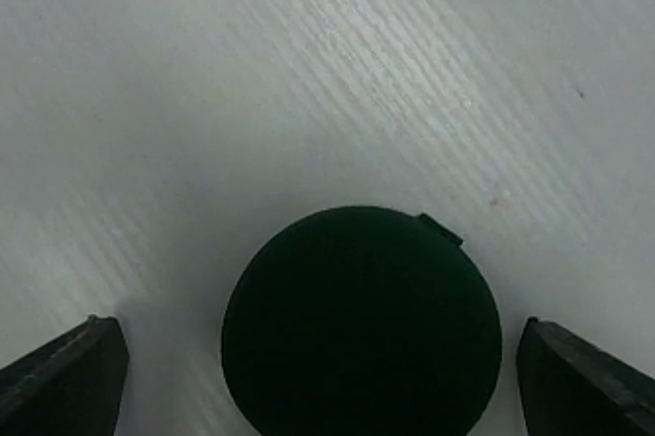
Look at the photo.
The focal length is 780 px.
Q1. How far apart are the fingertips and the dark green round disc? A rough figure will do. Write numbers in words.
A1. eleven millimetres

